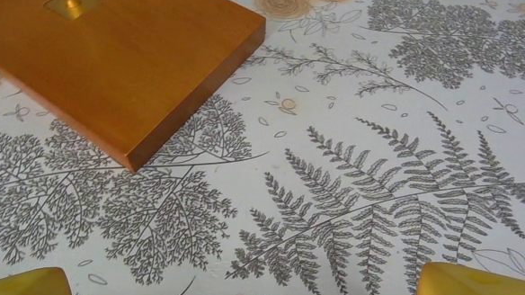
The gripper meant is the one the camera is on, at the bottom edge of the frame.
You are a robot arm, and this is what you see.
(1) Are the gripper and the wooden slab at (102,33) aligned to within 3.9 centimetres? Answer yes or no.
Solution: no
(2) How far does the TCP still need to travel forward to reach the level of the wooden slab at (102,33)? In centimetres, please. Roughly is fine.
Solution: 14 centimetres
